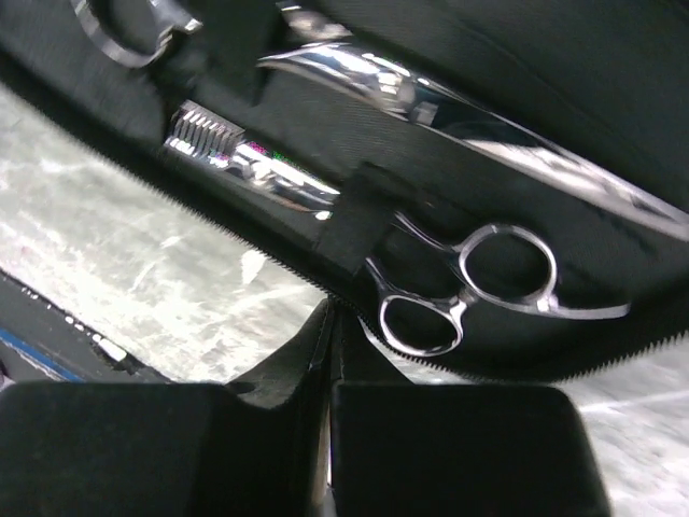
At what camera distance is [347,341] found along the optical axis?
0.332ft

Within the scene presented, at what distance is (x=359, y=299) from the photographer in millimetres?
138

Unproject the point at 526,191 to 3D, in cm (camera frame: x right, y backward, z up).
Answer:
(4.2, -10.3, 1.6)

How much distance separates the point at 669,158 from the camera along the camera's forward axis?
89 mm

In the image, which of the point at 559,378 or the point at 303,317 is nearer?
the point at 559,378

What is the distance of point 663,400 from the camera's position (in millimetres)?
129

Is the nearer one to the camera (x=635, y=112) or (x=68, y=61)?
(x=635, y=112)

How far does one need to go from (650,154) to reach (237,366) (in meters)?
0.174

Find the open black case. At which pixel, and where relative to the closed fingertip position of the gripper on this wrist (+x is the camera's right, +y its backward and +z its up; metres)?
[602, 65], offset (0.055, 0.066, 0.057)

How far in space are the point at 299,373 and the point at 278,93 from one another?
71mm

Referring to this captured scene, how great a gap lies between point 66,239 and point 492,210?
0.175 m

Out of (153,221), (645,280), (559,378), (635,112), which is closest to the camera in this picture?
(635,112)

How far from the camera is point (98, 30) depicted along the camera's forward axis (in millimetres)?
114

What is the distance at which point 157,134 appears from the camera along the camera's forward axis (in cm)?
12.7

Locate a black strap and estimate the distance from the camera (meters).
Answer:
(350,221), 0.124 meters

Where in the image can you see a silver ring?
[129,32]

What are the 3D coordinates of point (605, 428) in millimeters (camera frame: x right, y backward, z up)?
(87, -144, -59)

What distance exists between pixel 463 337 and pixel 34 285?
0.696 ft

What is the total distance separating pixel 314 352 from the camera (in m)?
0.095

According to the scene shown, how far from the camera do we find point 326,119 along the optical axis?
0.359 ft
